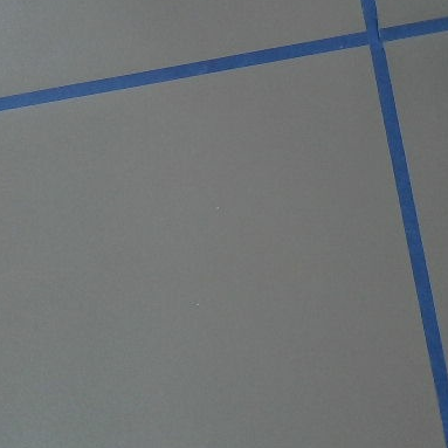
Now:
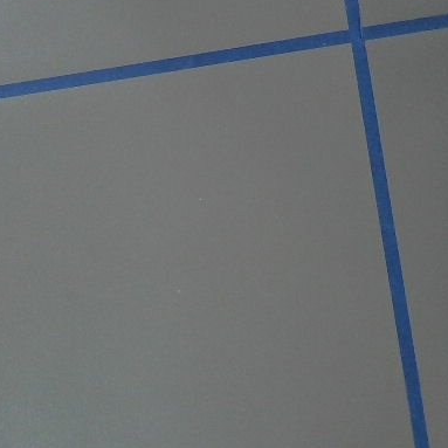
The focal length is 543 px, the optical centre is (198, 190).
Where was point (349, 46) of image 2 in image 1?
[367, 47]
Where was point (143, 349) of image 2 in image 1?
[162, 365]
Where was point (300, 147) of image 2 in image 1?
[319, 152]
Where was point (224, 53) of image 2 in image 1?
[239, 57]
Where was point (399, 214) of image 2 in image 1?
[424, 219]
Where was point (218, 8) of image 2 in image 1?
[232, 13]
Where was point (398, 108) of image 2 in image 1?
[419, 109]
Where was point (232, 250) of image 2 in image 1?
[252, 260]
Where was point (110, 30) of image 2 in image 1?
[122, 37]
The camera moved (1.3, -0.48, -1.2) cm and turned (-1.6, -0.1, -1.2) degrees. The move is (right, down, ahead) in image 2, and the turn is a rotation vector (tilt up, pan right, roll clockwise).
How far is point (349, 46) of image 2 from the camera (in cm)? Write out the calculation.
Match in image 1: (367, 47)
Lens distortion: small
Without the rotation = (367, 47) rotated by (1.6, 0.1, 1.2) degrees = (372, 34)
Disparity in x = 372 - 349 = 23 px
Pixels from centre = 372 - 198 = 174 px
Depth = (focal length * move right - pixels from centre * move ahead) / disparity = (543 * 1.3 - 174 * (-1.2)) / 23 = (705.9 - (-208.8)) / 23 = 914.7 / 23 = 39.8 cm
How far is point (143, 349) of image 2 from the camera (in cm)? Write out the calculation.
Match in image 1: (162, 365)
Lens distortion: small
Without the rotation = (162, 365) rotated by (1.6, 0.1, 1.2) degrees = (160, 348)
Disparity in x = 160 - 143 = 17 px
Pixels from centre = 160 - 198 = -38 px
Depth = (focal length * move right - pixels from centre * move ahead) / disparity = (543 * 1.3 - (-38) * (-1.2)) / 17 = (705.9 - 45.6) / 17 = 660.3 / 17 = 38.8 cm
